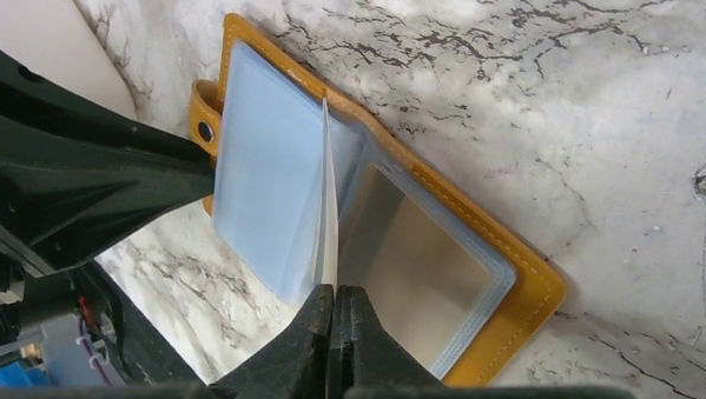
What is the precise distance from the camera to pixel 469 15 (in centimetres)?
13.8

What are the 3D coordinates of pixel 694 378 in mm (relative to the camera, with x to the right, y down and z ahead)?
(82, 43, 117)

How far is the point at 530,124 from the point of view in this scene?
133 mm

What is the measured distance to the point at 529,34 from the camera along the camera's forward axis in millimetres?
127

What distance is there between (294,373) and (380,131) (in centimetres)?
10.2

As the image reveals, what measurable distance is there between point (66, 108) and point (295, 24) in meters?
0.098

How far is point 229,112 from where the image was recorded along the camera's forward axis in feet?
0.665

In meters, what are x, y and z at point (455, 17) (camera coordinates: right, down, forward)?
(0.028, -0.050, 0.141)

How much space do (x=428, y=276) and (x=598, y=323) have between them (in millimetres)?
50

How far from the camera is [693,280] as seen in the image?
0.369 feet

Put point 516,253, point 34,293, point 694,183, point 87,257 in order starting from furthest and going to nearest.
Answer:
point 34,293
point 87,257
point 516,253
point 694,183

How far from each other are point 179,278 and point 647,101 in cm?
29.3

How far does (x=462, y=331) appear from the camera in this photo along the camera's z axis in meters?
0.154

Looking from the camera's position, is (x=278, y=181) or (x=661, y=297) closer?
(x=661, y=297)

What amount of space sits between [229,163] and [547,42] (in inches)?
5.23

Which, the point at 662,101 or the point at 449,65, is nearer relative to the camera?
the point at 662,101

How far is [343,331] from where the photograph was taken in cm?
10.2

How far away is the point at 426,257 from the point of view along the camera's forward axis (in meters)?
0.159

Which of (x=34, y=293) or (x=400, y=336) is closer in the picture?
(x=400, y=336)

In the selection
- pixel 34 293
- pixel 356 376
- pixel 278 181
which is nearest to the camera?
pixel 356 376

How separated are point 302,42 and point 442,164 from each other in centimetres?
7.2

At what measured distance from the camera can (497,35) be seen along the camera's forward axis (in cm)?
13.3

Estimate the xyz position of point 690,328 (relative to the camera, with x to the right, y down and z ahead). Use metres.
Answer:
(0.079, 0.030, 0.115)
